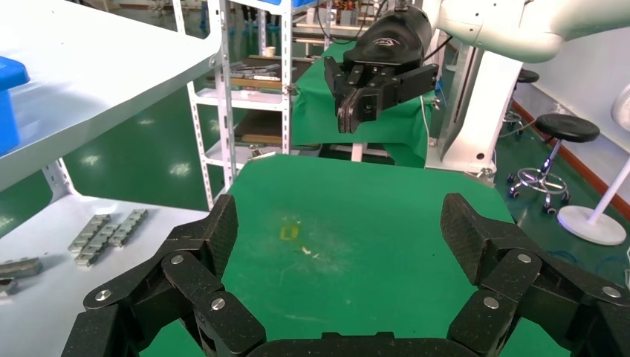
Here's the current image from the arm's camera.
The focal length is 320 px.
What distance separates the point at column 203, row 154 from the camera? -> 64.1 in
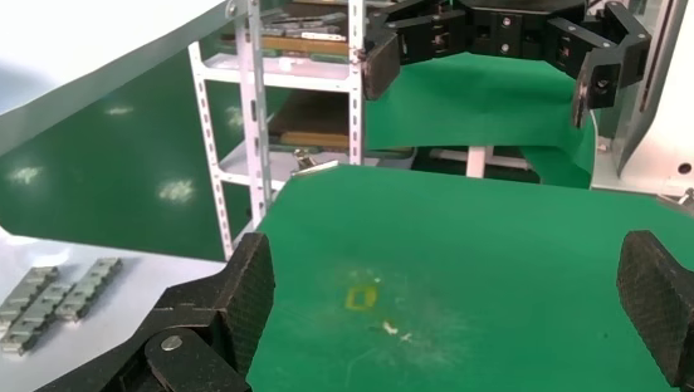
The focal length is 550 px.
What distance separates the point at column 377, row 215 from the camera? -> 27.9 in
